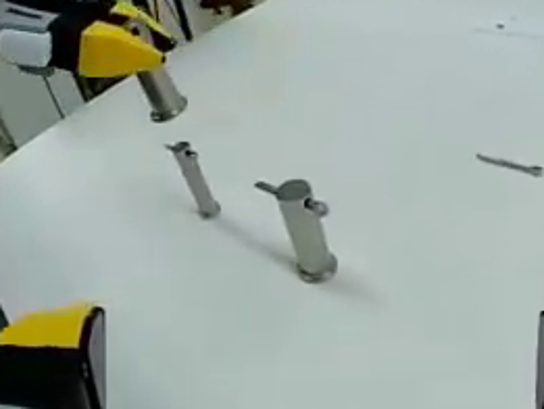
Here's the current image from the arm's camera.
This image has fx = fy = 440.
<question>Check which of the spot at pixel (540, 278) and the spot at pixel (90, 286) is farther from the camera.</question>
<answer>the spot at pixel (90, 286)</answer>
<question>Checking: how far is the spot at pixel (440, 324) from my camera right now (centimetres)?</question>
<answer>about 21.8 cm</answer>
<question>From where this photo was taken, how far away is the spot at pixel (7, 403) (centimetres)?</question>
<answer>about 9.5 cm</answer>
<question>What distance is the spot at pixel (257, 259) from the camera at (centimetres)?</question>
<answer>about 29.3 cm</answer>
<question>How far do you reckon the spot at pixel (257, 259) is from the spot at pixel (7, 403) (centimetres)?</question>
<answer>about 20.7 cm</answer>
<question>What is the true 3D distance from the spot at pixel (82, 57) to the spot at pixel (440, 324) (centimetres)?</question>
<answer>about 24.0 cm</answer>
